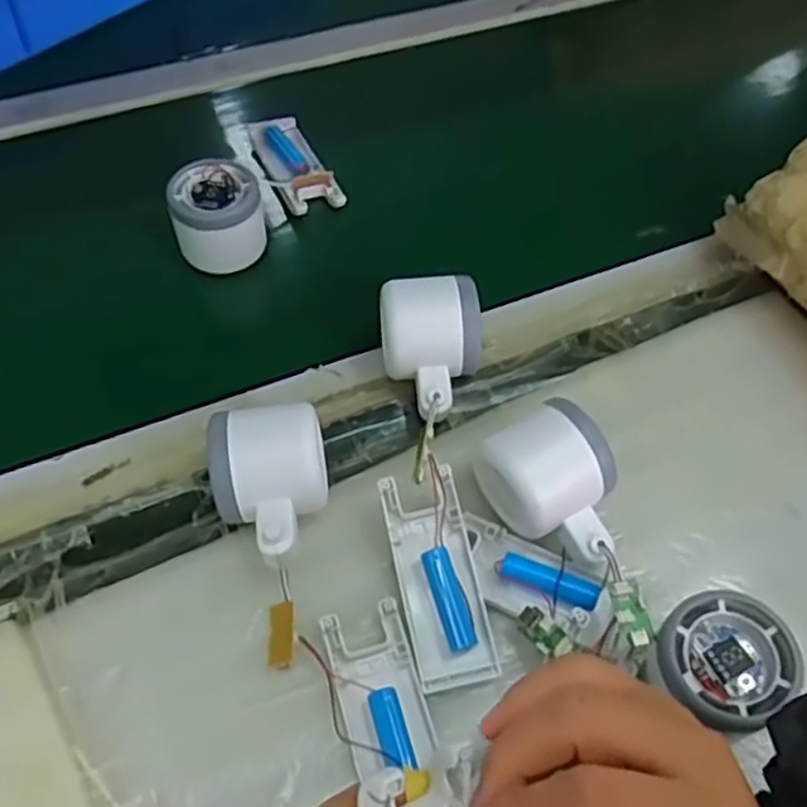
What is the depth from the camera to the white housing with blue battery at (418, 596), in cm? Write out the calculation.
Edge pixels: (392, 477), (445, 690)
Physical size across the line of sight ~ 10.9 cm
Size in the image = sqrt((445 - 392)**2 + (690 - 477)**2) = 219 px
Focal length ~ 770 px
Depth = focal length * physical size / size in the image = 770 * 10.9 / 219 = 38.3 cm
